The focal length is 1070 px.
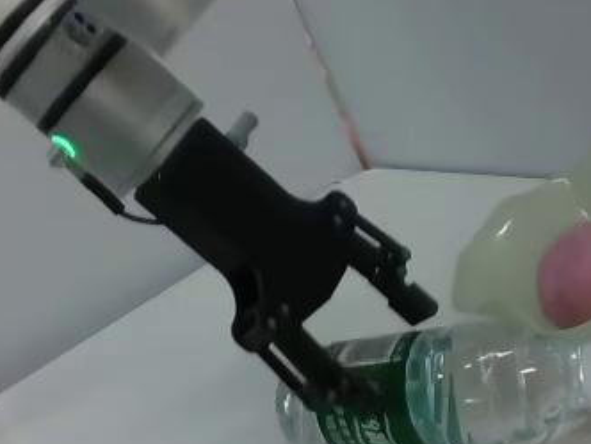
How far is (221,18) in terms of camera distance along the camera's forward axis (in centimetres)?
96.0

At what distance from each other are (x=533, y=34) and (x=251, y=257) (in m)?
0.358

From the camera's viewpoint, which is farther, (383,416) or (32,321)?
(32,321)

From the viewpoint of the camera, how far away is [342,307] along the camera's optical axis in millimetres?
745

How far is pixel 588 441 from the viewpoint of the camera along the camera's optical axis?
0.483 m

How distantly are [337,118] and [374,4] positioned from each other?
6.43 inches

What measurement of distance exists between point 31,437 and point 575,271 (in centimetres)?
43.0

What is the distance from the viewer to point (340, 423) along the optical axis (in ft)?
1.731

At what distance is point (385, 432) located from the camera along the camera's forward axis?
51.0 cm

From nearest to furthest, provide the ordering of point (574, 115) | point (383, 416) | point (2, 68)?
point (2, 68), point (383, 416), point (574, 115)

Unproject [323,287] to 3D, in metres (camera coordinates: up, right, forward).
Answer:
(-0.029, 0.012, 0.468)

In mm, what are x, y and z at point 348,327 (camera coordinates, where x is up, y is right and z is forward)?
(-69, 35, 709)

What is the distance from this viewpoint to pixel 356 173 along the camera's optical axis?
3.368 ft

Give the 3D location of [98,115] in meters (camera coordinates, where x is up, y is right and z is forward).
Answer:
(0.042, -0.078, 0.430)

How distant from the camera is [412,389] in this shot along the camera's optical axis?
499mm

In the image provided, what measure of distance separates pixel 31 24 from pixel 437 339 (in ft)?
0.761

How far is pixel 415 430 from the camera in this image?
1.640ft

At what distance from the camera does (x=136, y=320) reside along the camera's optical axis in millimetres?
912

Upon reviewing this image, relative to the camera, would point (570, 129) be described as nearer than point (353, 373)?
No

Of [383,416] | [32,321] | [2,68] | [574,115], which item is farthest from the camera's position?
[32,321]

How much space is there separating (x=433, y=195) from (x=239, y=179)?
0.447m

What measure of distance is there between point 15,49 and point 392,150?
0.597m

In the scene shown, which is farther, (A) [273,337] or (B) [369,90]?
(B) [369,90]
